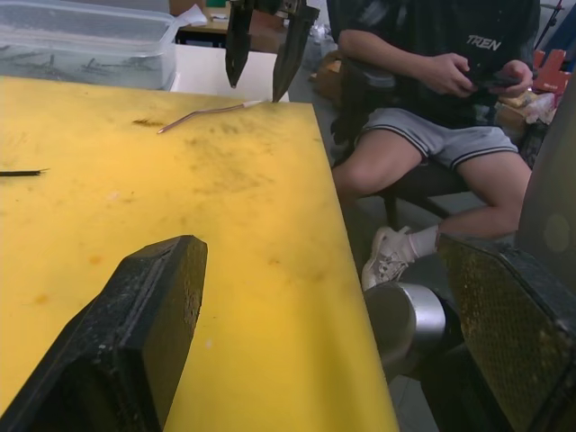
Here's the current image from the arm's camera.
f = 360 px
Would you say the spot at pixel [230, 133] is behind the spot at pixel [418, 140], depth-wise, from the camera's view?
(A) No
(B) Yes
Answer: A
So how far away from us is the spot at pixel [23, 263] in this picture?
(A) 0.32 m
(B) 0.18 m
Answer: B
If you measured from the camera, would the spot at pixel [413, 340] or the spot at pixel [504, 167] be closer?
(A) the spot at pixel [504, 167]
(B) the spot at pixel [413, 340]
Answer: B
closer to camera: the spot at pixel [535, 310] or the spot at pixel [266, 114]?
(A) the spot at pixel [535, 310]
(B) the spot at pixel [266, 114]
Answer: A
